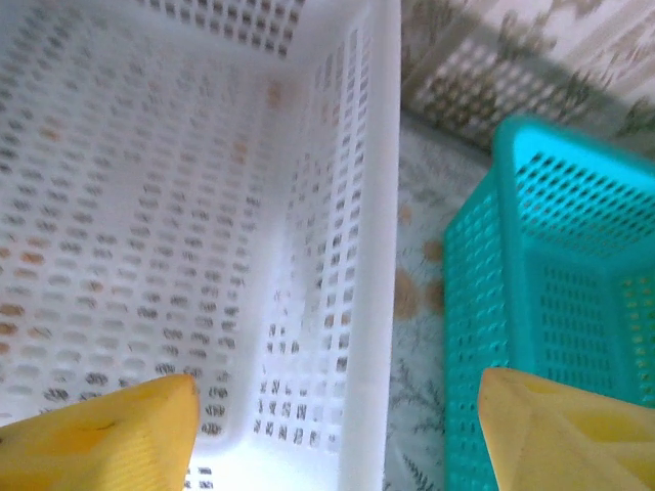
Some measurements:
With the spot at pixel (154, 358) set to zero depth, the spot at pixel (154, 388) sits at -13.5 cm.
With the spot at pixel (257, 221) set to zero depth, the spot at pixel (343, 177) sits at -4.7 cm.
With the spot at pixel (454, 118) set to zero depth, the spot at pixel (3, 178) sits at -17.2 cm.
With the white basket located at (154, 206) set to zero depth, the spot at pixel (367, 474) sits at -9.9 cm.
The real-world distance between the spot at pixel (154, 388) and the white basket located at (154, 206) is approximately 18.4 cm.
